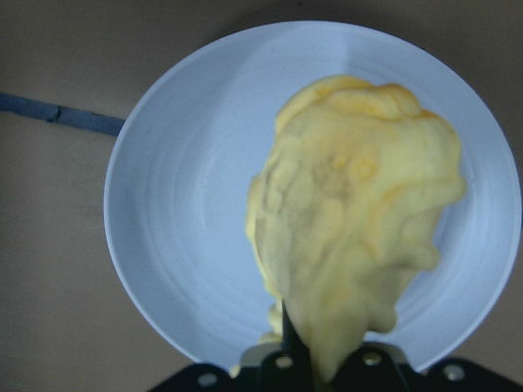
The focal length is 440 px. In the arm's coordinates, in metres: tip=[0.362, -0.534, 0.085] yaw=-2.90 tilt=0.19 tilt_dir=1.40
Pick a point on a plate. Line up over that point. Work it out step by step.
Plate: pixel (193, 144)
Where the gripper would land: (315, 224)
Offset right in the image ≈ -0.062 m
Offset up in the image ≈ 0.049 m
Image right, in the arm's axes = (cos(yaw), sin(yaw)) = (cos(-2.90), sin(-2.90)) = (-0.971, -0.239)
Image up, in the arm's axes = (-sin(yaw), cos(yaw)) = (0.239, -0.971)
Move = offset right × image right + offset up × image up = -0.062 × (-0.971, -0.239) + 0.049 × (0.239, -0.971) = (0.072, -0.033) m
Target = tip + move = (0.362, -0.534) + (0.072, -0.033) = (0.434, -0.567) m
Distance to move = √(0.072² + (-0.033)²) = 0.079 m
Lined up before the move (within 0.02 m)? 0.079 ≥ 0.02, so no
